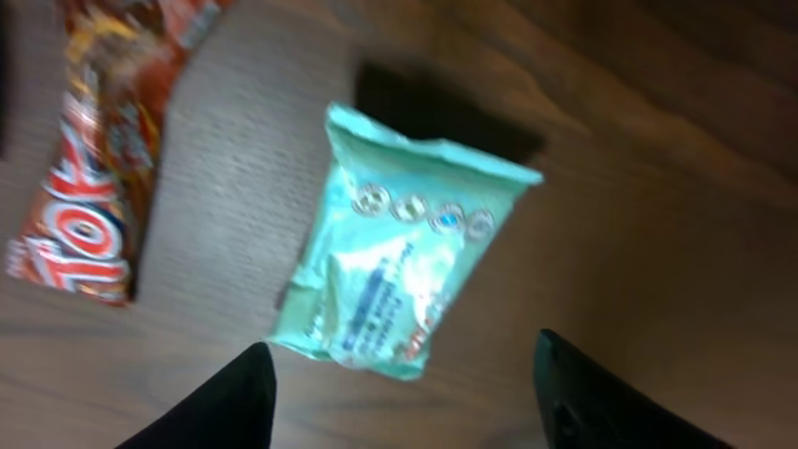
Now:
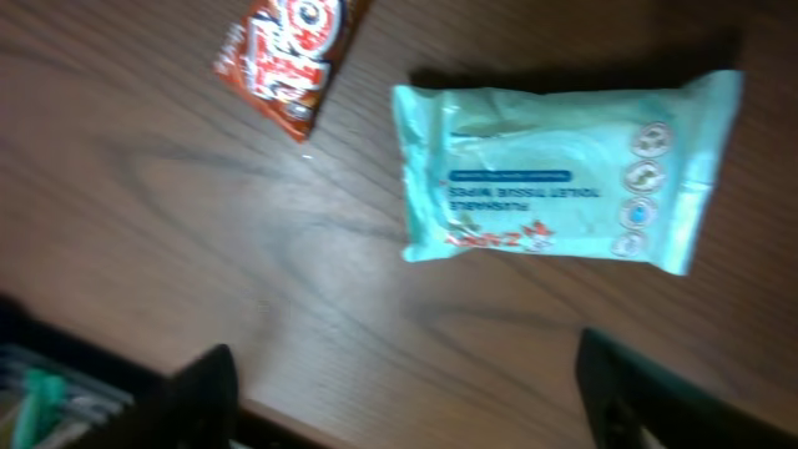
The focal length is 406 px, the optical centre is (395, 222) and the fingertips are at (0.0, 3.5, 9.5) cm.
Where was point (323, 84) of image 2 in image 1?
[128, 270]
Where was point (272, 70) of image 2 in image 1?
[67, 271]
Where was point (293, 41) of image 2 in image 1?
[78, 249]
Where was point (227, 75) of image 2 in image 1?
[23, 278]
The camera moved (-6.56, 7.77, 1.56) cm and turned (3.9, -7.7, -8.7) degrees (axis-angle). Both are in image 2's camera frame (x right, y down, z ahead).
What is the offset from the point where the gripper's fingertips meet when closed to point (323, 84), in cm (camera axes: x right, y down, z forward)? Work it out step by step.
Same point in image 1: (128, 270)
Lens distortion: small
Without the rotation = (128, 270) rotated by (-3.9, 7.7, 8.7) degrees = (193, 259)
Parallax in y = 259 − 84 = 175 px
Pixels from centre = 259 − 222 = 37 px
Depth = (focal length × move down − pixels from centre × move ahead) / parallax = (406 × 7.77 − 37 × 1.56) / 175 = (3154.62 − 57.72) / 175 = 3096.9 / 175 = 17.7 cm
Right of the camera = (x − centre x) × depth / focal length = (323 − 395) × 17.7 / 406 = -3.1 cm
Down from the camera = (y − centre y) × depth / focal length = (84 − 222) × 17.7 / 406 = -6.0 cm
Offset = (right, down, depth) − fingertips = (-3.1, -6.0, 17.7) − (0.0, 3.5, 9.5) = (-3.1, -9.5, 8.2) cm
Between the fingers? no
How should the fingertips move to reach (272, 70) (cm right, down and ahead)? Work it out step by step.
Same point in image 1: (67, 271)
Lens distortion: small
Without the rotation = (67, 271) rotated by (-3.9, 7.7, 8.7) degrees = (142, 251)
Parallax in y = 251 − 70 = 181 px
Pixels from centre = 251 − 222 = 29 px
Depth = (focal length × move down − pixels from centre × move ahead) / parallax = (406 × 7.77 − 29 × 1.56) / 181 = (3154.62 − 45.24) / 181 = 3109.38 / 181 = 17.2 cm
Right of the camera = (x − centre x) × depth / focal length = (272 − 395) × 17.2 / 406 = -5.2 cm
Down from the camera = (y − centre y) × depth / focal length = (70 − 222) × 17.2 / 406 = -6.4 cm
Offset = (right, down, depth) − fingertips = (-5.2, -6.4, 17.2) − (0.0, 3.5, 9.5) = (-5.2, -9.9, 7.7) cm
Between the fingers? no
